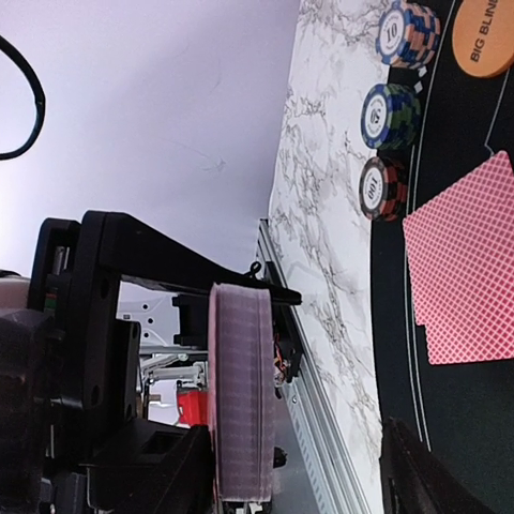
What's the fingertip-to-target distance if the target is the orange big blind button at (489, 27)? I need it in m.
0.177 meters
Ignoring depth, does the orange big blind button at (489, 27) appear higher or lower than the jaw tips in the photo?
higher
